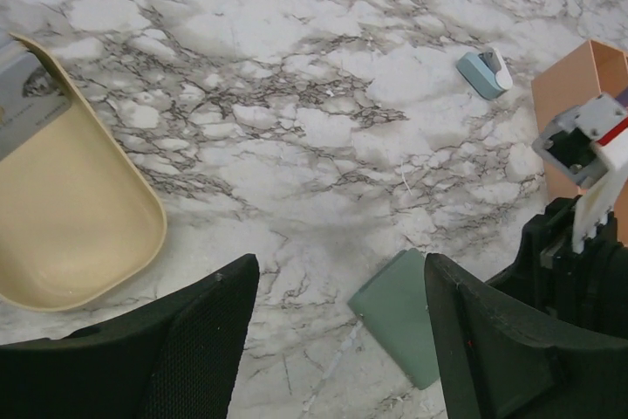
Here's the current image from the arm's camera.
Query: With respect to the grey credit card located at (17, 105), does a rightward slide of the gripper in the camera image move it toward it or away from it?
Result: away from it
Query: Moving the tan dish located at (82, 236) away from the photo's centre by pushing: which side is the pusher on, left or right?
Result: right
